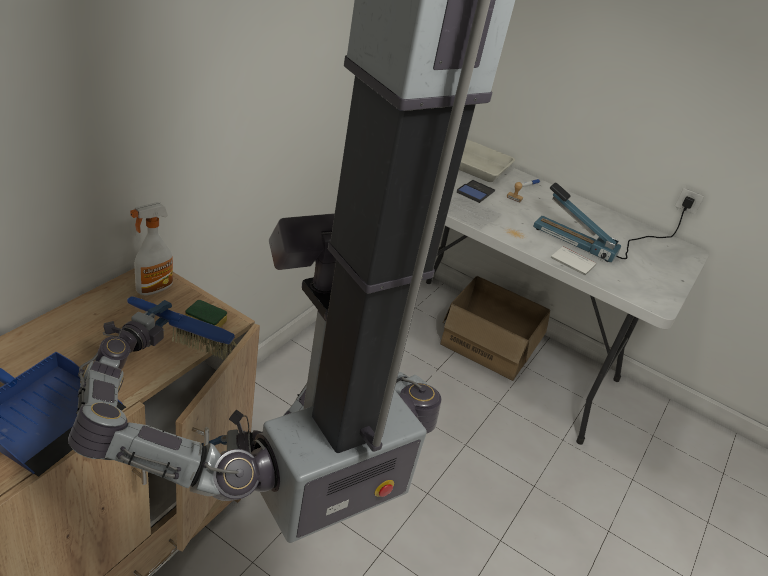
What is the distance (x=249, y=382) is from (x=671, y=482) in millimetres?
1790

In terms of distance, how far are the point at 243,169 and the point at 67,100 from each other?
0.725 m

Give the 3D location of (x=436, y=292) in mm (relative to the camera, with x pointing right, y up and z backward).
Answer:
(264, -23, -3564)

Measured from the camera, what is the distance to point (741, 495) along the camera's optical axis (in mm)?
2818

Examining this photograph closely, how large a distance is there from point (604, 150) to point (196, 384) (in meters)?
1.872

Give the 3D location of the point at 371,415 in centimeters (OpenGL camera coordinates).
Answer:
(-2.4, -24.0, -133.5)

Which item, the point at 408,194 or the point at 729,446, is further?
the point at 729,446

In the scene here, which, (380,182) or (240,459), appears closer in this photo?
(380,182)

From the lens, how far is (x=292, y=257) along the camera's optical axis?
1.293 metres

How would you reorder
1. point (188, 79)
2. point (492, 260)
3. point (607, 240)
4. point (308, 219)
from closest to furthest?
1. point (308, 219)
2. point (188, 79)
3. point (607, 240)
4. point (492, 260)

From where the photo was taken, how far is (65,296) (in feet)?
6.182

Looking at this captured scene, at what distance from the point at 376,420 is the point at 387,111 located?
0.635m

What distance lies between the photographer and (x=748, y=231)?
2.726 metres

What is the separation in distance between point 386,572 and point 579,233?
4.623ft

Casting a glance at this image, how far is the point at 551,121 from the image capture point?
9.742ft

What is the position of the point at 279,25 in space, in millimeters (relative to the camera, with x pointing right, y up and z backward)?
(-312, 784, -2118)

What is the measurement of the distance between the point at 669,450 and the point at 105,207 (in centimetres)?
237.9

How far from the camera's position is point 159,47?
1772 mm

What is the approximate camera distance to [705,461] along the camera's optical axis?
2935mm

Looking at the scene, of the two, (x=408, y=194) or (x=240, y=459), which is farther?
(x=240, y=459)

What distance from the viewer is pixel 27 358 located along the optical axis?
5.574 feet

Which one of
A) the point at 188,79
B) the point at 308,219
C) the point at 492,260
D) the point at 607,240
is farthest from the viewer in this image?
the point at 492,260

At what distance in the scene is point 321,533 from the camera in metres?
2.366
